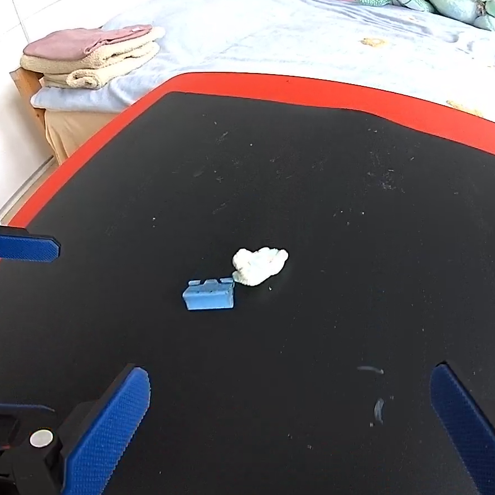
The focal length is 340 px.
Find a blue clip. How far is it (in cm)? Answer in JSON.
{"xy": [211, 293], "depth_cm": 21.5}
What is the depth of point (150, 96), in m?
0.432
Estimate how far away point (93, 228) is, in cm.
28.1
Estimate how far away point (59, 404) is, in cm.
18.9
